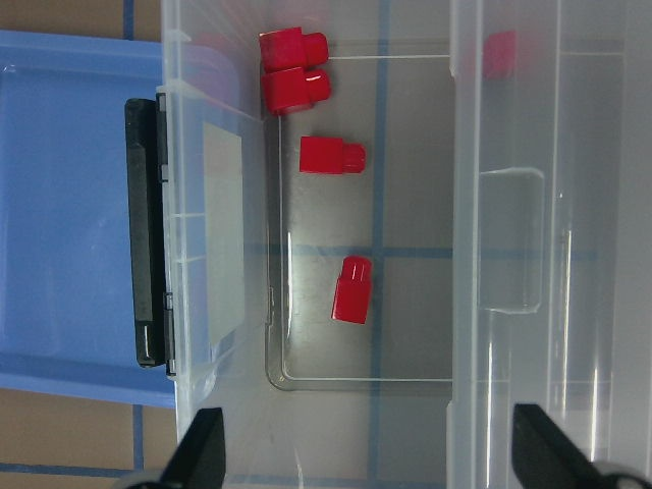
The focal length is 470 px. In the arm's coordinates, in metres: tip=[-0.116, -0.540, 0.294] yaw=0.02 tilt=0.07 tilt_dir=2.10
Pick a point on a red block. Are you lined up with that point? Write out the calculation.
Red block: at (354, 282)
Going straight down, the gripper lands at: (355, 295)
Offset right in the image ≈ -0.001 m
Offset up in the image ≈ 0.011 m
Image right, in the arm's axes = (cos(yaw), sin(yaw)) = (cos(0.02), sin(0.02)) = (1.000, 0.020)
Image up, in the arm's axes = (-sin(yaw), cos(yaw)) = (-0.020, 1.000)
Move = offset right × image right + offset up × image up = -0.001 × (1.000, 0.020) + 0.011 × (-0.020, 1.000) = (-0.001, 0.011) m
Target = tip + move = (-0.116, -0.540) + (-0.001, 0.011) = (-0.117, -0.529) m
Length of the move = √((-0.001)² + 0.011²) = 0.011 m
Lined up (within 0.02 m)? 0.011 < 0.02, so yes
